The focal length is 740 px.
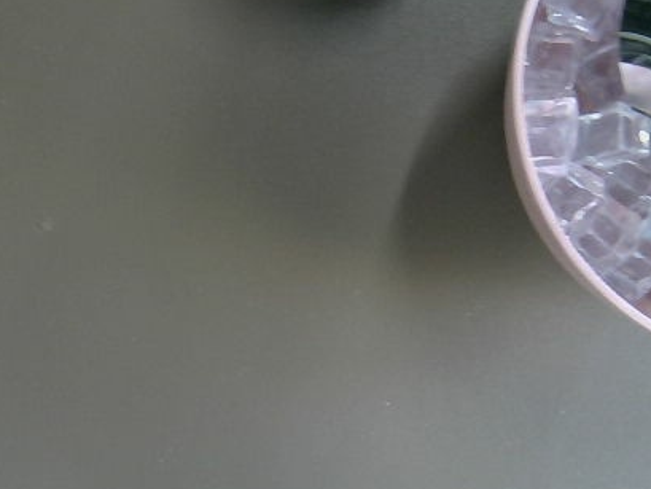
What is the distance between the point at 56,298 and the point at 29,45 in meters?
0.122

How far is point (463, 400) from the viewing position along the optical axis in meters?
0.351

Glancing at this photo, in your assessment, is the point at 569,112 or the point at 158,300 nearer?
the point at 569,112

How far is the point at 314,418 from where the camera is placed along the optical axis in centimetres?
34.7

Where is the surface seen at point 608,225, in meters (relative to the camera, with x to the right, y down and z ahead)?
(0.117, -0.008, 0.310)

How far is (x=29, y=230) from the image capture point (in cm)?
34.8

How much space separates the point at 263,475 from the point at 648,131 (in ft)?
0.744

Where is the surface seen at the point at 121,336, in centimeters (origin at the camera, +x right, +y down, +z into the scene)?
(-9.7, 4.4, 34.6)

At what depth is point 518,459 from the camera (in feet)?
1.146

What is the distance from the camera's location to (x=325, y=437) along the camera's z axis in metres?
0.347

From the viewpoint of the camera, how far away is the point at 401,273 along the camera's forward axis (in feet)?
1.160

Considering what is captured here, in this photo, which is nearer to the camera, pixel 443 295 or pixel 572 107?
pixel 572 107

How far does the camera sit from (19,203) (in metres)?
0.349

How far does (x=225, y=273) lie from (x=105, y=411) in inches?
3.44

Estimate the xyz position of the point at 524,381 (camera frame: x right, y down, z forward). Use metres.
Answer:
(0.095, 0.066, 0.352)

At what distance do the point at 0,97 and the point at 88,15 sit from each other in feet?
0.189

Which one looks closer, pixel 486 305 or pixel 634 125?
pixel 634 125

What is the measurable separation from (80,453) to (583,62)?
0.933 ft

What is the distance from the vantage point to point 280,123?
14.02 inches

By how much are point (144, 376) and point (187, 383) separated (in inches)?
0.82

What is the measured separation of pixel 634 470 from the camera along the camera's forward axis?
35.1 centimetres
